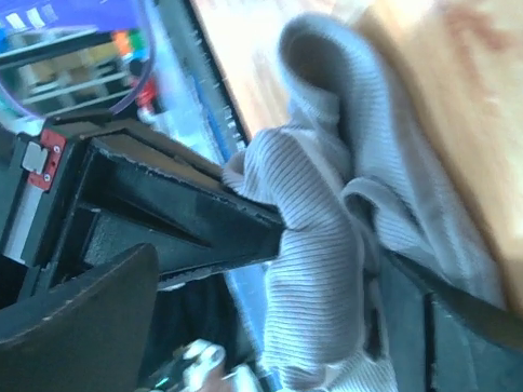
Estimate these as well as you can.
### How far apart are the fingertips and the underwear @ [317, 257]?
17 millimetres

